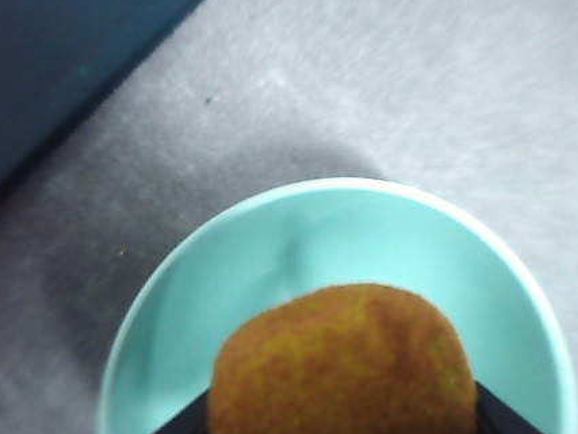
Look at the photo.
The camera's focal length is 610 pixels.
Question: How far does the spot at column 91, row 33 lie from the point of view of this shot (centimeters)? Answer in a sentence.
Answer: Seen from the camera, the spot at column 91, row 33 lies at a depth of 22 cm.

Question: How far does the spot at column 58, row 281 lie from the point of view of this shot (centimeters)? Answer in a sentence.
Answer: Seen from the camera, the spot at column 58, row 281 lies at a depth of 21 cm.

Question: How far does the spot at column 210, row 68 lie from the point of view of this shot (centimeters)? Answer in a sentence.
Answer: Seen from the camera, the spot at column 210, row 68 lies at a depth of 22 cm.

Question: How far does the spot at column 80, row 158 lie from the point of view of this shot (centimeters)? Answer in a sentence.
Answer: Seen from the camera, the spot at column 80, row 158 lies at a depth of 21 cm.

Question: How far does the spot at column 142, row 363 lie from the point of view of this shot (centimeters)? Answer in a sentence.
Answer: Seen from the camera, the spot at column 142, row 363 lies at a depth of 16 cm.

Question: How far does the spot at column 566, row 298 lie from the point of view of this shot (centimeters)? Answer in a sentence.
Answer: Seen from the camera, the spot at column 566, row 298 lies at a depth of 22 cm.

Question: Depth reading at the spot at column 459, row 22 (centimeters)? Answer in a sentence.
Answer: Seen from the camera, the spot at column 459, row 22 lies at a depth of 24 cm.

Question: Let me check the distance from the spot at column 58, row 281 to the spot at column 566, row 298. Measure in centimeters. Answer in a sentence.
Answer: The Euclidean distance from the spot at column 58, row 281 to the spot at column 566, row 298 measures 18 cm.

